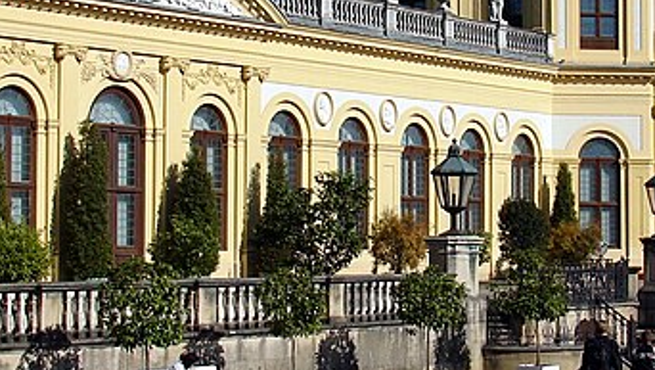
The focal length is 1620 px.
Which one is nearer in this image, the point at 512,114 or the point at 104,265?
the point at 104,265

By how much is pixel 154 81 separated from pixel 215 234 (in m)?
3.87

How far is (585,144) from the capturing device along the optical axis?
4331 cm

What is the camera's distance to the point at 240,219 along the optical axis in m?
33.2

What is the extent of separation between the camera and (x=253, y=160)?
33.5 meters

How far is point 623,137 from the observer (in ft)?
141

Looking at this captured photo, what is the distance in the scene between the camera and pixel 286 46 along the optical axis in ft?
113

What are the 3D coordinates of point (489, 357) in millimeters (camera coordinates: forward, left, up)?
(28656, -2861, -3045)

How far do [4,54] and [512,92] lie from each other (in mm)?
16800

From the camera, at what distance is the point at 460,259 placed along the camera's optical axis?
27.7 m

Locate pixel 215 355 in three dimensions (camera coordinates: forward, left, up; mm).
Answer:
(23690, 1628, -2479)

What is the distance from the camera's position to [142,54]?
101ft

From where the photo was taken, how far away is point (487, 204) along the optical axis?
40.7 m

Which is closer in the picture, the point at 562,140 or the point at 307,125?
the point at 307,125

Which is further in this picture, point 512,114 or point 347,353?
point 512,114

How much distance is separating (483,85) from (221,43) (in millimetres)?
9972

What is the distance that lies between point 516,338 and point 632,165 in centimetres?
1517

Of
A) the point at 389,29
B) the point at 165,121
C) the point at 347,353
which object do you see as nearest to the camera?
the point at 347,353

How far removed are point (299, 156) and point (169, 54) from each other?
190 inches

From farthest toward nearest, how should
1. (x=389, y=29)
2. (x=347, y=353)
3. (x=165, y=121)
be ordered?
(x=389, y=29) > (x=165, y=121) > (x=347, y=353)

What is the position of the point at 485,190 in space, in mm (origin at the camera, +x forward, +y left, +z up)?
(40517, -3954, -143)

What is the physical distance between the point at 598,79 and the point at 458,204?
16.7 meters

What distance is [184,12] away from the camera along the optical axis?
31.4m
